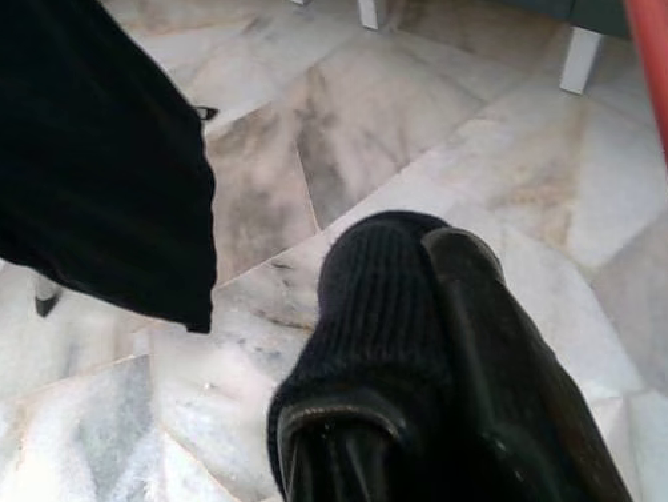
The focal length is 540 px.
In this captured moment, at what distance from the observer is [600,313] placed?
746mm

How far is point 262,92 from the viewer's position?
105.5cm

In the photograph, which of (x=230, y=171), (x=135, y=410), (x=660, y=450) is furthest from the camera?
(x=230, y=171)

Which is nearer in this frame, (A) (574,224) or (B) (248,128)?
(A) (574,224)

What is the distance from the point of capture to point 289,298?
844mm

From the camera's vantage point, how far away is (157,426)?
2.595 feet

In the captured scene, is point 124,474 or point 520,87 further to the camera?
point 520,87

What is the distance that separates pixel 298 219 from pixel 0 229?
0.510 m

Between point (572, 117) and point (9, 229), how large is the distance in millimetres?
832

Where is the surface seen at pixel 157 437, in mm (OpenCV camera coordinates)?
(-255, 268, 784)

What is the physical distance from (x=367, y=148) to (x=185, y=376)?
19.00 inches

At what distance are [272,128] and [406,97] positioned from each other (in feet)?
0.847

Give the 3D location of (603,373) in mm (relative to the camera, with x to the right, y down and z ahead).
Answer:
(349, 158, 709)

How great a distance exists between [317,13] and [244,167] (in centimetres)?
41.1

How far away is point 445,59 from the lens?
1.003 m

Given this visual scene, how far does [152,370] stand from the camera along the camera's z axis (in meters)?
0.831

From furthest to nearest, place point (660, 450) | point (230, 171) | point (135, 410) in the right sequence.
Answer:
point (230, 171) → point (135, 410) → point (660, 450)

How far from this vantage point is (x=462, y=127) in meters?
0.926

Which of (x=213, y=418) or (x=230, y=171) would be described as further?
(x=230, y=171)

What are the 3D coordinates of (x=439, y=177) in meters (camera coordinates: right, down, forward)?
(0.175, -0.122, 0.888)

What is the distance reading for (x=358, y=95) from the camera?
100.5 centimetres

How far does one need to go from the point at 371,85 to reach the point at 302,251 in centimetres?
36.2

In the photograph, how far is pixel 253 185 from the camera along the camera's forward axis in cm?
95.5
